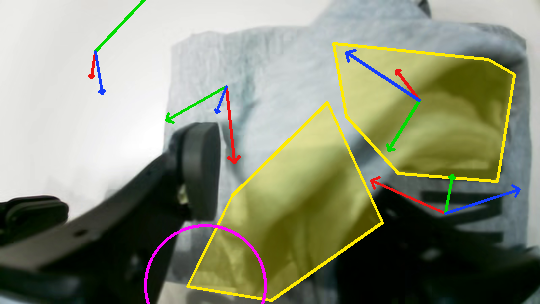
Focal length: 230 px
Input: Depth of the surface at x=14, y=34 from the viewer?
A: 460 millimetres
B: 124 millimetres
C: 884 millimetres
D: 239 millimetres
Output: D: 239 millimetres
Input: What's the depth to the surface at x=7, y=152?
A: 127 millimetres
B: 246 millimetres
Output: B: 246 millimetres
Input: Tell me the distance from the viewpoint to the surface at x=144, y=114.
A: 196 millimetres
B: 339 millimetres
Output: A: 196 millimetres
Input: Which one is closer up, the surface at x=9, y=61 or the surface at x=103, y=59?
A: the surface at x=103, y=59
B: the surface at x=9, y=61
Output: A: the surface at x=103, y=59
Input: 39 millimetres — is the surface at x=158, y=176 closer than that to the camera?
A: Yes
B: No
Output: B: No
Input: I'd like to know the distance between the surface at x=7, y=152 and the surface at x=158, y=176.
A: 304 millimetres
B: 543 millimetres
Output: A: 304 millimetres
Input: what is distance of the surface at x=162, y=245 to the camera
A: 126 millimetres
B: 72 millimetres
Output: B: 72 millimetres
